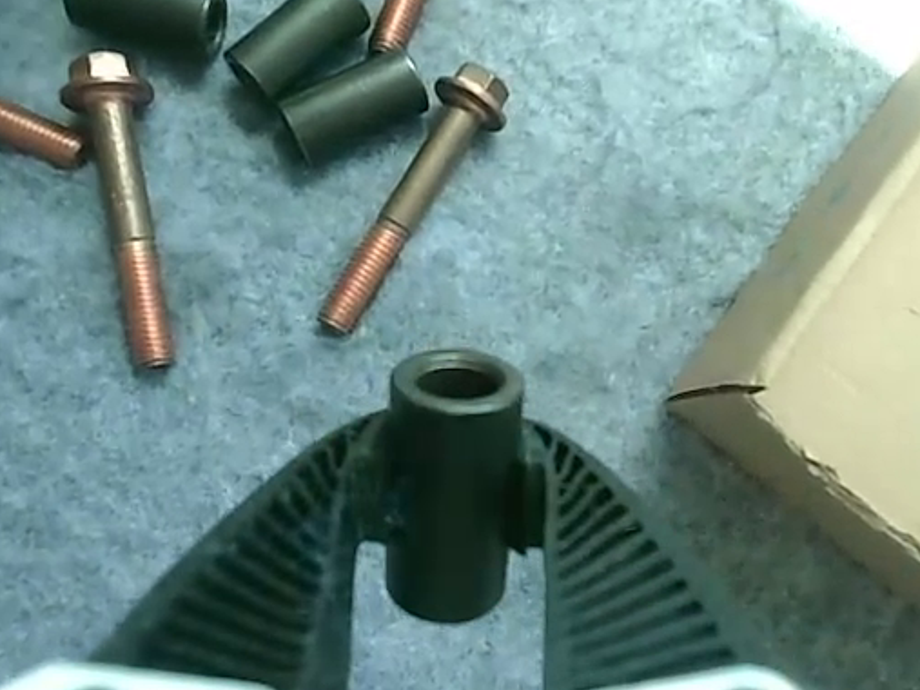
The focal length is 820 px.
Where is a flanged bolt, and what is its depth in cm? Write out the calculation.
Position in the image: (104, 89)
Edge pixels: (103, 51), (127, 338)
Span in the image = sqrt((127 - 103)**2 + (338 - 51)**2) = 288 px
Actual span ~ 6.8 cm
Depth = focal length * actual span / span in the image = 820 * 6.8 / 288 = 19.4 cm
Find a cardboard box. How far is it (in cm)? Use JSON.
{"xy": [875, 374], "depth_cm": 21.5}
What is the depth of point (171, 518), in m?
0.188
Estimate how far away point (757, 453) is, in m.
0.181
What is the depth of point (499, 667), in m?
0.190
